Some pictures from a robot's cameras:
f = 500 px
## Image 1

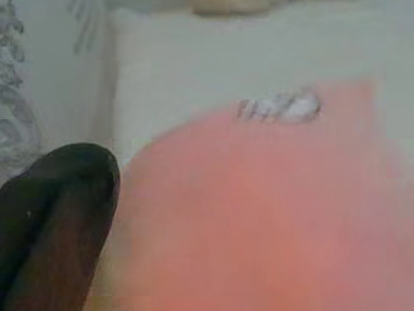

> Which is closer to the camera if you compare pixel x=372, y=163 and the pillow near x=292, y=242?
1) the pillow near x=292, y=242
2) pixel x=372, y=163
1)
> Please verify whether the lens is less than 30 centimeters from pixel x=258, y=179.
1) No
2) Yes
1)
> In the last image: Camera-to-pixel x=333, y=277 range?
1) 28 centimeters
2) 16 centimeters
1)
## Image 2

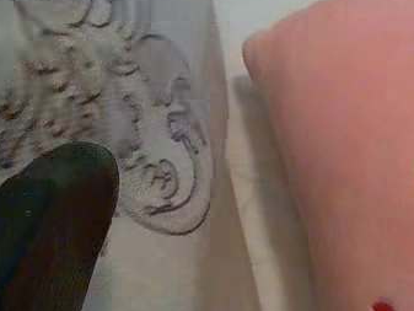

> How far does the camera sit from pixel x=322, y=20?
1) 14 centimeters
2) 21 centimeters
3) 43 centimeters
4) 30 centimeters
4)
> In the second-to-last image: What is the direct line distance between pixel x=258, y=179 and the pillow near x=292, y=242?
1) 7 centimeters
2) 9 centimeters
1)
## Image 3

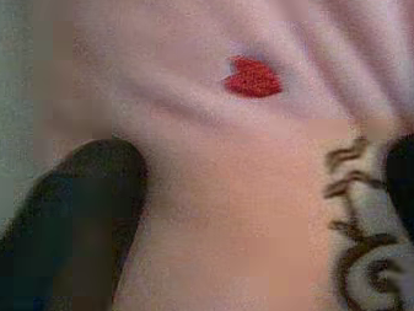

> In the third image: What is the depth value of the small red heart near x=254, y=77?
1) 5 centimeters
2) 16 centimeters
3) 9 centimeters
3)
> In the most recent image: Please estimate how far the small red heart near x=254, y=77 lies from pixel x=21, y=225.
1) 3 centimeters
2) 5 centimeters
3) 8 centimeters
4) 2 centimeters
2)
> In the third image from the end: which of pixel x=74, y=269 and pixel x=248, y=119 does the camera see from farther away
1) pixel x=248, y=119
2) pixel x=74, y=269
1)
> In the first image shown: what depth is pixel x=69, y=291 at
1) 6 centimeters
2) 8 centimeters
2)
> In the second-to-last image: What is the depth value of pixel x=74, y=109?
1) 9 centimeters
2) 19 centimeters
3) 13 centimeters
3)
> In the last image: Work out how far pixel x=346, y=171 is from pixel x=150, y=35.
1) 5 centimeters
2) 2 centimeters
1)
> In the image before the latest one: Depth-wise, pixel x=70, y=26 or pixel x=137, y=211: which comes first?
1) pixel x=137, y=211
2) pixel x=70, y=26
2)
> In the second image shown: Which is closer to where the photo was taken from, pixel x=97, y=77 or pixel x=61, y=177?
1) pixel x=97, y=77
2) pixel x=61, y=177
2)
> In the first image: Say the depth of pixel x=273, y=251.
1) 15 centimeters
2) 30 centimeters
2)
